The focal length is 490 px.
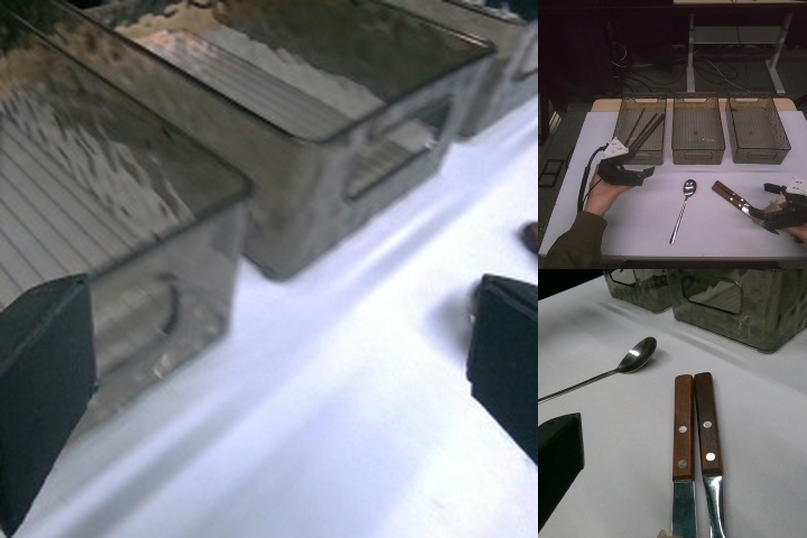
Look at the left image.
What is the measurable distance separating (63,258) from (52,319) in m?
0.157

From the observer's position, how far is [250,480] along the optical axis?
6.60 inches

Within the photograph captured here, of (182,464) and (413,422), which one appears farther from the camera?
(413,422)

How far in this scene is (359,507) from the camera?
0.167 m

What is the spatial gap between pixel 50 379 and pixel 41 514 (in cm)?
10.5

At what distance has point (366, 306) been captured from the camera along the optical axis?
22.8 cm

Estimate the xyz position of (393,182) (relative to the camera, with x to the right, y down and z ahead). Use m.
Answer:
(0.063, -0.044, 0.255)

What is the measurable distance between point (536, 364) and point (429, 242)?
190 mm

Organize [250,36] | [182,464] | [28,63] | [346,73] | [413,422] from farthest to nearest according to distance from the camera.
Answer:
[250,36], [346,73], [28,63], [413,422], [182,464]

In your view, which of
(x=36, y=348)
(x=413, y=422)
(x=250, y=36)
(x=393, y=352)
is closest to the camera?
(x=36, y=348)

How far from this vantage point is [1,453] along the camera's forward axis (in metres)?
0.062

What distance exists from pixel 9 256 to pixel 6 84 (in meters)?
0.115

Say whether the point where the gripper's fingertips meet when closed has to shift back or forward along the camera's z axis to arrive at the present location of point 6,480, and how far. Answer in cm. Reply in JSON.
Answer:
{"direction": "back", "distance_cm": 5.1}

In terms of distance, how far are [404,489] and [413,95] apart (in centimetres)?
15.6

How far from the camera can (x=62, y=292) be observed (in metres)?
0.084

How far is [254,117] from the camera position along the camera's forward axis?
0.598 feet

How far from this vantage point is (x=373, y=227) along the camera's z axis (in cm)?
26.5

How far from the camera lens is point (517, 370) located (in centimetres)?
8.4

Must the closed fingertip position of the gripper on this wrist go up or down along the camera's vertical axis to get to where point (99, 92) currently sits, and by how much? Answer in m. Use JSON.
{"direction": "up", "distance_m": 0.080}

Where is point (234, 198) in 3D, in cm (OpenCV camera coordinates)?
(-1.1, -2.2, 15.2)

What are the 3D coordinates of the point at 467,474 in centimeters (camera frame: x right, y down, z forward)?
(7.2, 7.4, 18.1)

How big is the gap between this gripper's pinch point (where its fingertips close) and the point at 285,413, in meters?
0.087

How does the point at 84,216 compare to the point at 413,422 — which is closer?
the point at 413,422

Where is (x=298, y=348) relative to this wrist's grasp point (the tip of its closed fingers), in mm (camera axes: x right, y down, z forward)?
(10, 26, 93)

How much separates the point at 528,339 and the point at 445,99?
19.2 cm

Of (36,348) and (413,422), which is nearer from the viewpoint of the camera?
(36,348)

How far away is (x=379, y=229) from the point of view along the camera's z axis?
10.40 inches
